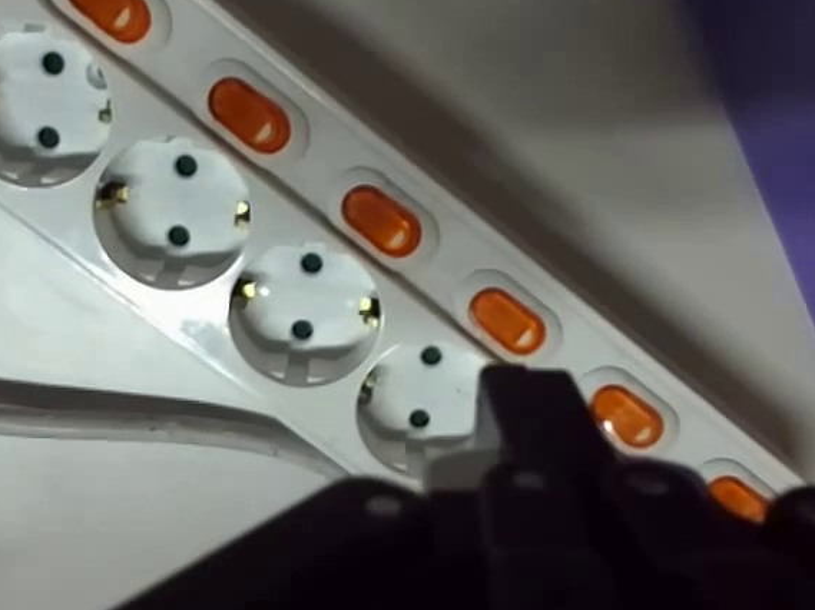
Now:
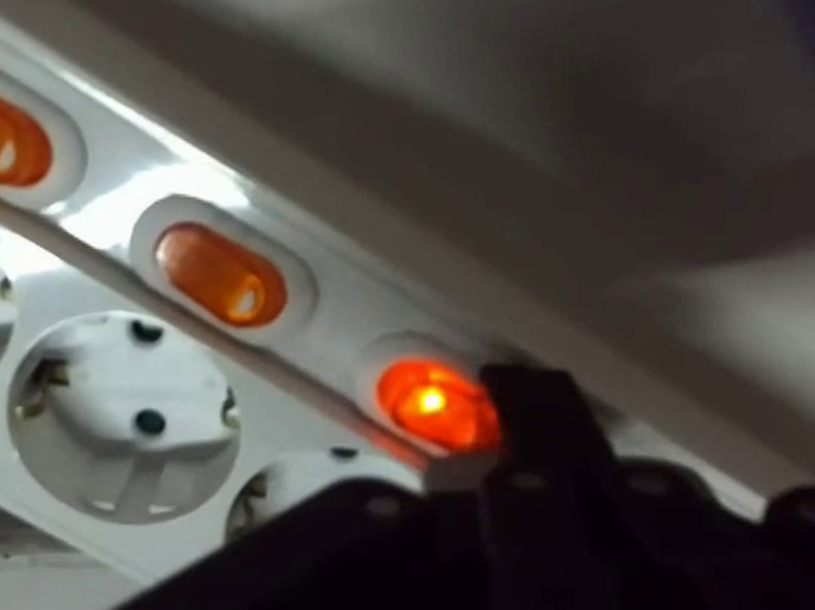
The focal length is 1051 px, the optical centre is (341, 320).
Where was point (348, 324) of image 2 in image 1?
[455, 261]
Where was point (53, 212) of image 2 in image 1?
[283, 172]
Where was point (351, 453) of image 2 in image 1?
[437, 358]
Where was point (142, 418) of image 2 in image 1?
[297, 327]
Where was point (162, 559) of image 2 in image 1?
[309, 416]
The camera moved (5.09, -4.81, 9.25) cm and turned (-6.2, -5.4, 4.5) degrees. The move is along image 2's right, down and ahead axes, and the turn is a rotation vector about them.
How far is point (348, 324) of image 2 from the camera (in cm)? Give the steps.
In image 1: (455, 261)
Lens distortion: small
Without the rotation = (455, 261) rotated by (6.2, 5.4, -4.5) degrees = (549, 131)
Disparity in x = 549 - 348 = 201 px
Pixels from centre = 549 - 341 = 208 px
Depth = (focal length * move right - pixels from centre * move ahead) / disparity = (1051 * 5.09 - 208 * 9.25) / 201 = (5349.59 - 1924) / 201 = 3425.59 / 201 = 17.0 cm
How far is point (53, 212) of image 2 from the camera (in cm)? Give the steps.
In image 1: (283, 172)
Lens distortion: small
Without the rotation = (283, 172) rotated by (6.2, 5.4, -4.5) degrees = (366, 55)
Disparity in x = 366 - 53 = 313 px
Pixels from centre = 366 - 341 = 25 px
Depth = (focal length * move right - pixels from centre * move ahead) / disparity = (1051 * 5.09 - 25 * 9.25) / 313 = (5349.59 - 231.25) / 313 = 5118.34 / 313 = 16.4 cm
